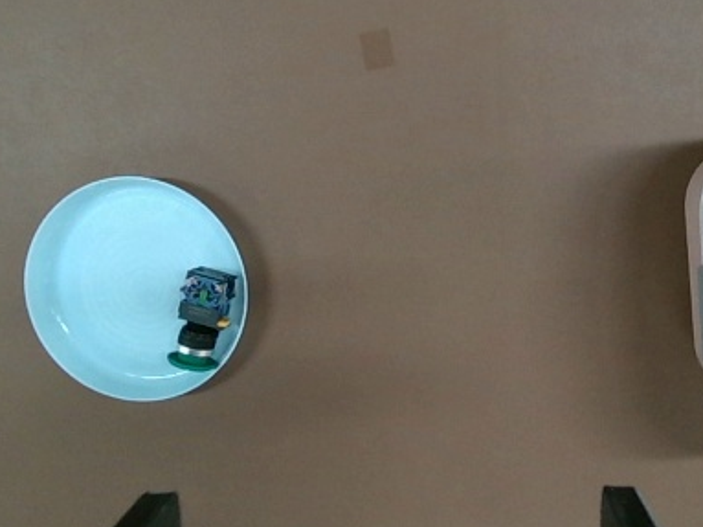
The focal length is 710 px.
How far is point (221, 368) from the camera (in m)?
0.597
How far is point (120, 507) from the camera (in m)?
0.619
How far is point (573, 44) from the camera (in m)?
0.549
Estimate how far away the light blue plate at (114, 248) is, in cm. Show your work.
Real size ≈ 18.4 cm
Opposite edges: (60, 364), (211, 213)
Size in pixels = √((211 − 60)² + (364 − 213)²) = 214 px
Distance = focal length × real size ÷ size in pixels = 710 × 18.4 ÷ 214 = 61.0 cm
